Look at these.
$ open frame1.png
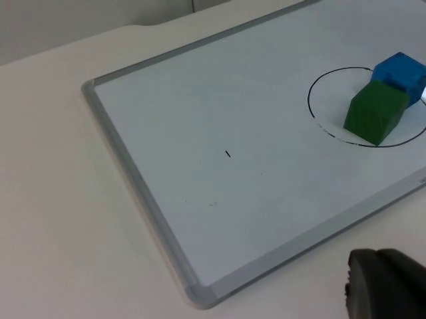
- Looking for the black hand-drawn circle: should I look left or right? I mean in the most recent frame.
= right
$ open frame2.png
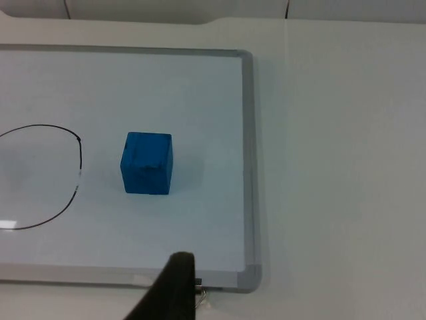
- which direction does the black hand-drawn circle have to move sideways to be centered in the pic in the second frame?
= right
